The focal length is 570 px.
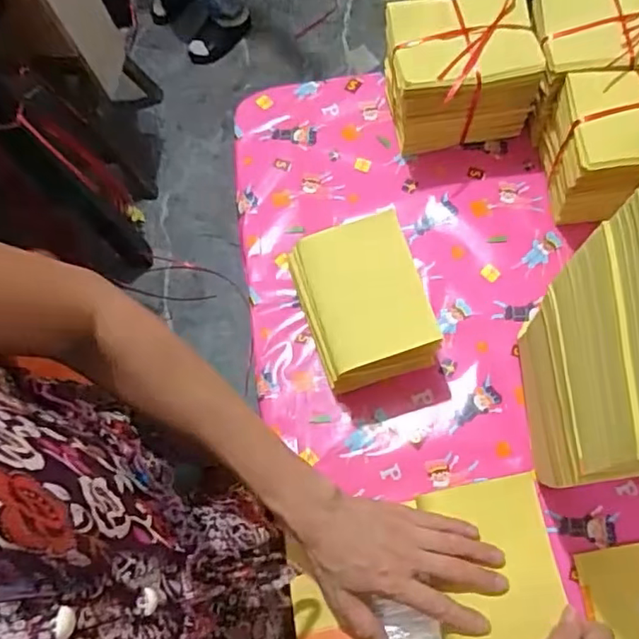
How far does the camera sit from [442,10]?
63.7cm

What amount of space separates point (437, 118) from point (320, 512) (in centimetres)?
48.7

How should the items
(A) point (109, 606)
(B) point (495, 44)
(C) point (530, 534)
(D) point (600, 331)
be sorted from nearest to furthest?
1. (A) point (109, 606)
2. (D) point (600, 331)
3. (C) point (530, 534)
4. (B) point (495, 44)

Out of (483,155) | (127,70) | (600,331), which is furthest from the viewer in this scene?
(127,70)

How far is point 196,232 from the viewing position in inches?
65.69

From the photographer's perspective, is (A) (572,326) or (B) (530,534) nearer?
(A) (572,326)

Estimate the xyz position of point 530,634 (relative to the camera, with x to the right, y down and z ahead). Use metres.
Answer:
(0.172, 0.255, 0.428)

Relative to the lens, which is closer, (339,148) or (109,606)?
(109,606)

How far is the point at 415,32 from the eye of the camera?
0.66 metres

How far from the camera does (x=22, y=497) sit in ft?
0.79

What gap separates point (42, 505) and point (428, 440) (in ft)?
1.46

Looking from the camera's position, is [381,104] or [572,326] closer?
[572,326]

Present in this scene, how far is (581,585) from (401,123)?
1.876 feet

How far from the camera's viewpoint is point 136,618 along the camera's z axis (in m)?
0.29

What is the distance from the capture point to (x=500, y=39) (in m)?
0.64

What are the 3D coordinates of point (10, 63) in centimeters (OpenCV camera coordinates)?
(-61.9, -52.5, 131.3)

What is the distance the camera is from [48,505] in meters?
0.25

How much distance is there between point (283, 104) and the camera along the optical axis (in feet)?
2.68

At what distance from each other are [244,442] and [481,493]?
0.21 m

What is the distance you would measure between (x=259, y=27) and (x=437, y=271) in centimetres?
141.9

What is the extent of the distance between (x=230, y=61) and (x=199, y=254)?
65.9 centimetres

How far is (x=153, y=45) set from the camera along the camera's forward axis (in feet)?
6.56

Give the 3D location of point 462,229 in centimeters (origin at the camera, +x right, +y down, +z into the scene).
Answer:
(18.6, -11.3, 70.8)
